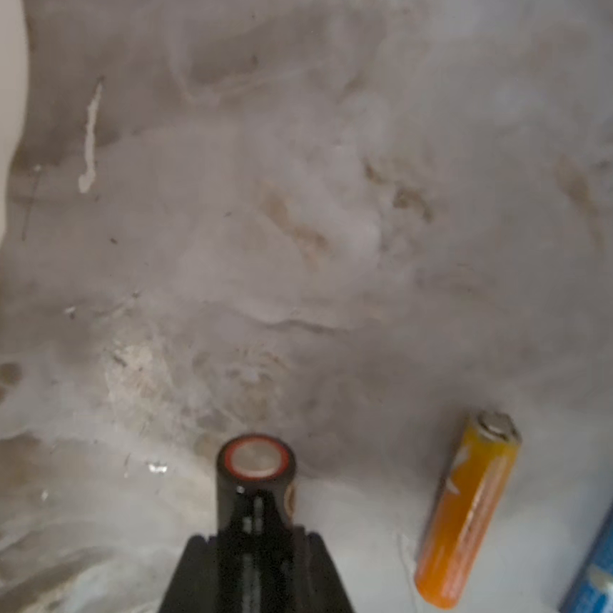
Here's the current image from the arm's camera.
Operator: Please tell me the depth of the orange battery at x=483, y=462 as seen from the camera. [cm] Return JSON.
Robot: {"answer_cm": 9.7}
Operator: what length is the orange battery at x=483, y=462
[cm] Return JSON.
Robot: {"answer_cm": 4.4}
